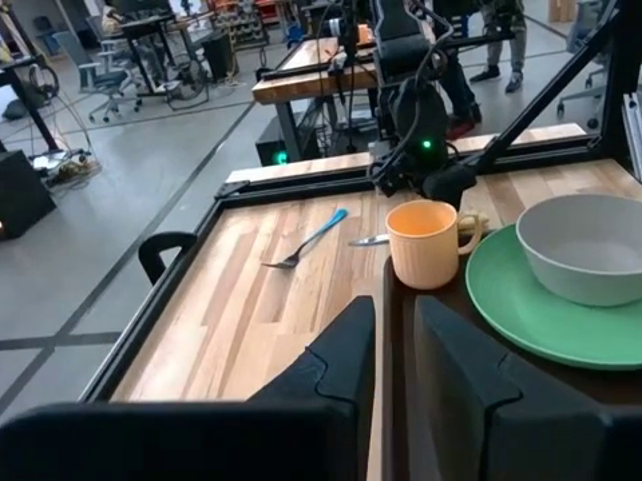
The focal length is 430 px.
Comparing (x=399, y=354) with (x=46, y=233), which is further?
(x=46, y=233)

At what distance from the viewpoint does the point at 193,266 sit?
730 mm

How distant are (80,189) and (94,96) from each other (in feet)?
8.787

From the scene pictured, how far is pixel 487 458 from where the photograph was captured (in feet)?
0.201

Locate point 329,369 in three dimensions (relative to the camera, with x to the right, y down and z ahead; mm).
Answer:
(1, 20, 68)

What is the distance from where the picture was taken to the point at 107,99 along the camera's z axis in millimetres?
5736

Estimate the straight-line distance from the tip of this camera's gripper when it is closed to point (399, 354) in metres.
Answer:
0.386

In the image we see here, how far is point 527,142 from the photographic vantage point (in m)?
0.796

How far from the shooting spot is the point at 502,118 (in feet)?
10.223

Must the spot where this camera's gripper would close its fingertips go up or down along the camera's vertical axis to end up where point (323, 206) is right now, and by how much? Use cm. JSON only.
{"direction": "up", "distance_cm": 8.3}

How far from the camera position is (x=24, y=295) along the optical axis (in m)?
2.548

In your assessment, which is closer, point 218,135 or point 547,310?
point 547,310

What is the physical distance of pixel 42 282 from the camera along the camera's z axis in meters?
2.636

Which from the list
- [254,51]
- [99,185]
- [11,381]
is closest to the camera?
[11,381]

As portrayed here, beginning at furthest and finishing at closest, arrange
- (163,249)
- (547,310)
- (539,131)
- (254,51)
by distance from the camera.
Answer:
(254,51) → (539,131) → (163,249) → (547,310)

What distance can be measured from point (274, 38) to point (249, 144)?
366.5 cm

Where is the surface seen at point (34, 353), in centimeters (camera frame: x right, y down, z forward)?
(-130.3, 51.7, 208.1)

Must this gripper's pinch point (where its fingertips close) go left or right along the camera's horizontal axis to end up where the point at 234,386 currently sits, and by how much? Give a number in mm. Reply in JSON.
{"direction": "left", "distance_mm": 116}

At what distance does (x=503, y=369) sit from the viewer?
66mm

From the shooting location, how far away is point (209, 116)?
4.783 m

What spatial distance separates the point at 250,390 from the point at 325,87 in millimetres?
1459

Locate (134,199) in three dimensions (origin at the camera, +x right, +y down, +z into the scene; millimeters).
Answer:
(-1381, -304, 3359)

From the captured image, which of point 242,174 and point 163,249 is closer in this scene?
point 163,249

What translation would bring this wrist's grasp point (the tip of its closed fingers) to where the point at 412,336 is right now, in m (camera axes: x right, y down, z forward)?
(0.086, 0.090, 0.382)

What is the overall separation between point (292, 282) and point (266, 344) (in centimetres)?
11.7

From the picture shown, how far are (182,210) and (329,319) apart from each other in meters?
2.651

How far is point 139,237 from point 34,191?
1.225 meters
